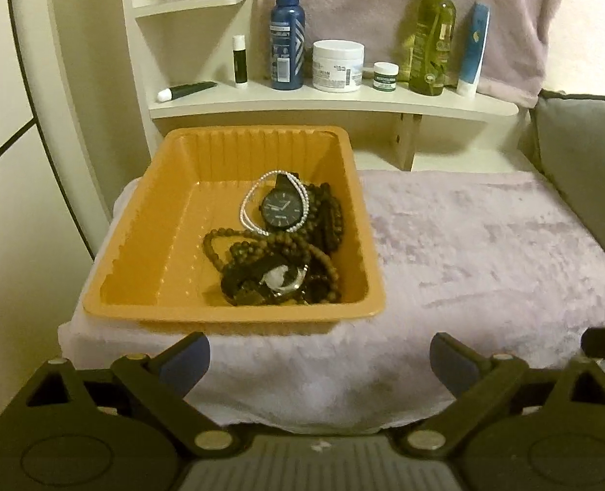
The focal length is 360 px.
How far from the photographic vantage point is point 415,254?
0.351m

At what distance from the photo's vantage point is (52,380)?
0.073 metres

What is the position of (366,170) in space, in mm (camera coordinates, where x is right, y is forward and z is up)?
(83, 460, 98)

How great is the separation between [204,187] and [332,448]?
1.329 ft

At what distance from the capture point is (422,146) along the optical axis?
1.733 ft

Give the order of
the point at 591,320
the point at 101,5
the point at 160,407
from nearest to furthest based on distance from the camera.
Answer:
the point at 160,407 → the point at 591,320 → the point at 101,5

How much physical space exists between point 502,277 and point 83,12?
0.635 metres

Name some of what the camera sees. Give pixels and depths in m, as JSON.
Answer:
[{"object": "curved cream wooden shelf", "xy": [330, 103], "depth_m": 0.405}]

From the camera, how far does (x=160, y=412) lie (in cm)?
6.6

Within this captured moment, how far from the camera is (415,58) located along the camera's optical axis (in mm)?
405

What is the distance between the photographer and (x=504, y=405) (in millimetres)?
67

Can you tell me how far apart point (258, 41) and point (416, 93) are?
0.218 metres

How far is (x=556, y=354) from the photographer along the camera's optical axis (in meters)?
0.283

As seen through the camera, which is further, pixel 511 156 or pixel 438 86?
pixel 511 156

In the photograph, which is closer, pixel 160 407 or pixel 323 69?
pixel 160 407

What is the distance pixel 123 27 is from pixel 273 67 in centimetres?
23.3

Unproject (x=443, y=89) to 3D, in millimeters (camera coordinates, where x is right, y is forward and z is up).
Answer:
(197, 451, 224)

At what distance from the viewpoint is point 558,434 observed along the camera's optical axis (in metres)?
0.049
